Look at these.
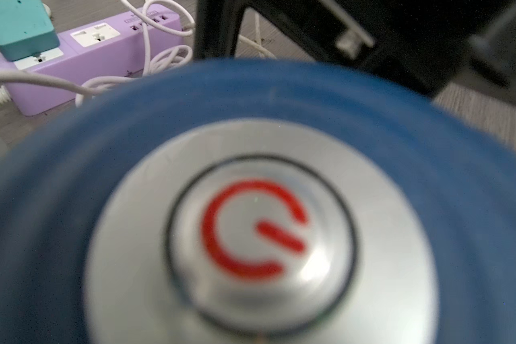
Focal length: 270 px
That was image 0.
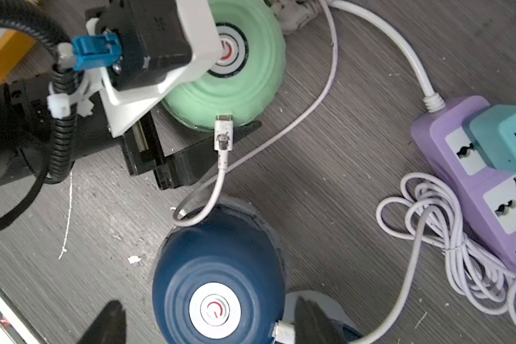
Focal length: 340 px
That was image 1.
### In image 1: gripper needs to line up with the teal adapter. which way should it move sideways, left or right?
right

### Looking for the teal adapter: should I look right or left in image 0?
left

